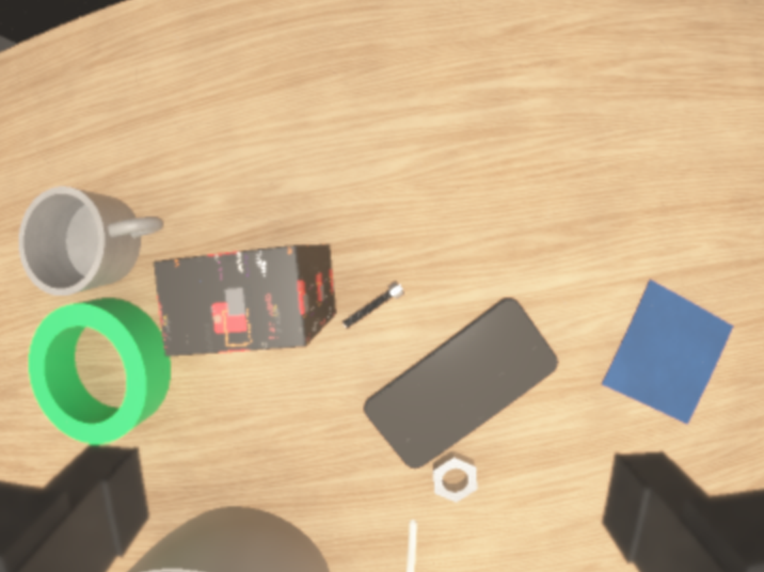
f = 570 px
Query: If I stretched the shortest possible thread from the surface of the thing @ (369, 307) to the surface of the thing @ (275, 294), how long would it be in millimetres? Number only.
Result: 6
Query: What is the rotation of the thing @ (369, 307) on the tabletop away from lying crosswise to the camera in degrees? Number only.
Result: 35
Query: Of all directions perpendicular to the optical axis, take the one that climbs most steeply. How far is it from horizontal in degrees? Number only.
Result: 5
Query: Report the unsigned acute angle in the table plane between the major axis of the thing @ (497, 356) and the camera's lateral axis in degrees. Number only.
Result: 37
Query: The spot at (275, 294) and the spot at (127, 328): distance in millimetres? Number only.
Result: 163
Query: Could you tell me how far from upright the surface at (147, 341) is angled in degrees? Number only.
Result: 0
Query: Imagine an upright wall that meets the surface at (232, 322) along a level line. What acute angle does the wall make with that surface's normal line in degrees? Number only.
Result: 0
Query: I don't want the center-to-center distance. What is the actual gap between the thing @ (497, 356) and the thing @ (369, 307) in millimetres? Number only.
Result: 46
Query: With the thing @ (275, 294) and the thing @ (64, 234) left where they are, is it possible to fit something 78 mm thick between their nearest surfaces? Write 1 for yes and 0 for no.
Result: 0
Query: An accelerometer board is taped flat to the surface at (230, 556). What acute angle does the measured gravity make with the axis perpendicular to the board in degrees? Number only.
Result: 88
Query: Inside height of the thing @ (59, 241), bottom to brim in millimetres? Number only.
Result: 56
